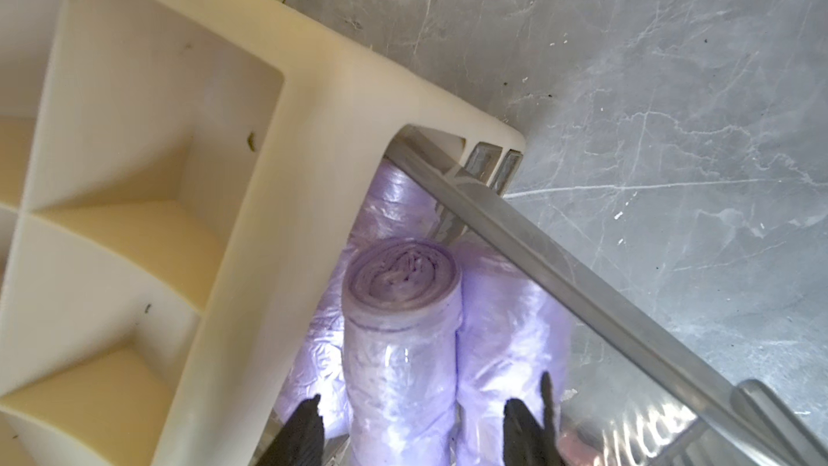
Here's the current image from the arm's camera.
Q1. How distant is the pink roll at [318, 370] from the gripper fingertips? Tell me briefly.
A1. 55 mm.

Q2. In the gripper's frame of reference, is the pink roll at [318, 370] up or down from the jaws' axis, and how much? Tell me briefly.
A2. Move 27 mm down.

